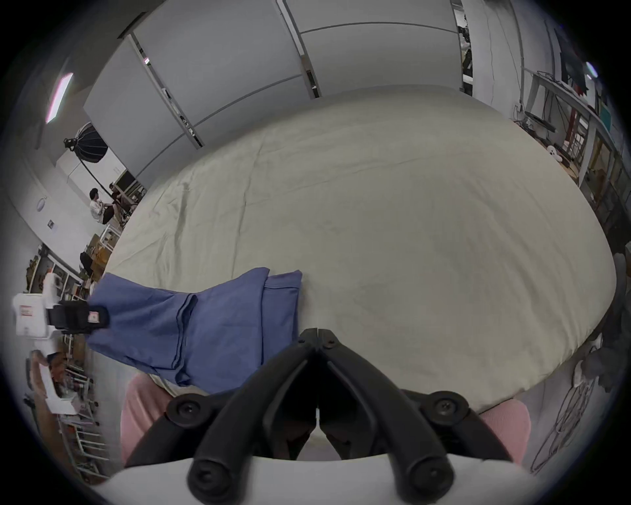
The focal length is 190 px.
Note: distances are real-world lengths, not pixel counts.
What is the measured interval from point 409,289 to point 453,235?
0.10 m

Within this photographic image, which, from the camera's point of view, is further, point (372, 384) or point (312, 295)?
point (312, 295)

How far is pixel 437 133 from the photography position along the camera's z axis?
32.0cm

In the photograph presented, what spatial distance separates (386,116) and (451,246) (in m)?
0.44

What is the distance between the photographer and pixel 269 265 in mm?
265

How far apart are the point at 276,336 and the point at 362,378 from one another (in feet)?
0.50

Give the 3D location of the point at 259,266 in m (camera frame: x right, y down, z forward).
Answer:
(-0.083, 0.020, 0.270)

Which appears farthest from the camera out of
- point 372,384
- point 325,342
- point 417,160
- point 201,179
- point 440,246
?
point 201,179

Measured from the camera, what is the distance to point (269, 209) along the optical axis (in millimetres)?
327

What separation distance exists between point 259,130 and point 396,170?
0.61 m

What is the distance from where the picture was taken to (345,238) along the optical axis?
250mm

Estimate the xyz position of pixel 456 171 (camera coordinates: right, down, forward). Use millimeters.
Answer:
(254, -147, 252)

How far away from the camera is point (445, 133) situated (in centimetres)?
31.5

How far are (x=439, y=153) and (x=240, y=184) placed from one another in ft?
1.48

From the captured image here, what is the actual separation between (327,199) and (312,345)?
0.25 m

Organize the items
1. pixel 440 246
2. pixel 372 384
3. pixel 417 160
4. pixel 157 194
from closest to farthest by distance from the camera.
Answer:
pixel 372 384 < pixel 440 246 < pixel 417 160 < pixel 157 194

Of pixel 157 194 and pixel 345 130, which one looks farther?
pixel 157 194

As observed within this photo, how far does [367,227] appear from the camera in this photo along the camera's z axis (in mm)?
249

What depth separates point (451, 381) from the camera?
0.414ft

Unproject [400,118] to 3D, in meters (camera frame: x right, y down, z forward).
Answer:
(0.236, -0.370, 0.393)

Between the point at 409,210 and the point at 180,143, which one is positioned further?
the point at 180,143

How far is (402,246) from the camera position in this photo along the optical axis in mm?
220

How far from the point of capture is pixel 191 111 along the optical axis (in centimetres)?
95.8
